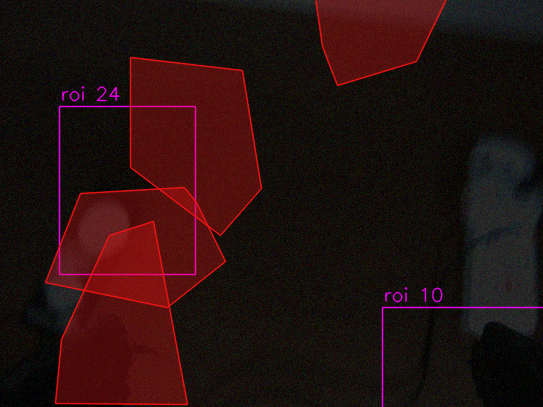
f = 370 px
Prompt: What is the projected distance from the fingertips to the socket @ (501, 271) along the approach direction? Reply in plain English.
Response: About 227 millimetres along the axis.

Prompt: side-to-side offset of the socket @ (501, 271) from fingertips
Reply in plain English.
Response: Roughly 191 millimetres to the right.

